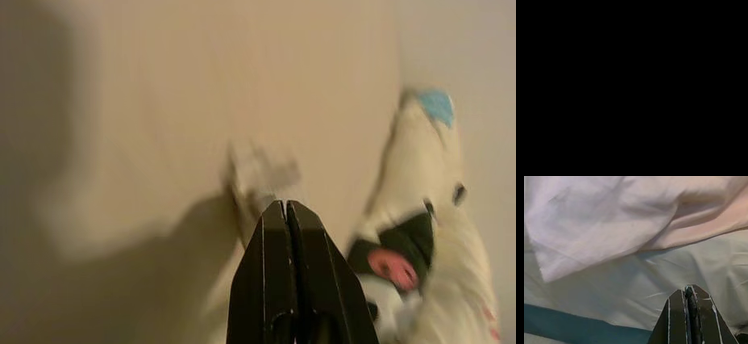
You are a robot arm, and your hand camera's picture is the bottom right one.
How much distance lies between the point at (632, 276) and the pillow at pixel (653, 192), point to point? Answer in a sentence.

I get 16.1 cm.

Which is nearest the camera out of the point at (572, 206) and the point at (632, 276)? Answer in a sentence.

The point at (572, 206) is nearer.

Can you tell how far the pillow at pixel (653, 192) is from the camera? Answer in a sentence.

Its depth is about 27.8 cm.

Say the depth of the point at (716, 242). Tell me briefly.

Estimated at 33.8 cm.

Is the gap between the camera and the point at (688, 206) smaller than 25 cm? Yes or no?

no

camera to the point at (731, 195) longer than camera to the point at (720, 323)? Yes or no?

yes

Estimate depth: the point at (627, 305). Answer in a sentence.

That's 44.1 cm.

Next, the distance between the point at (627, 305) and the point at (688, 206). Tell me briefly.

Estimated: 20.7 cm.

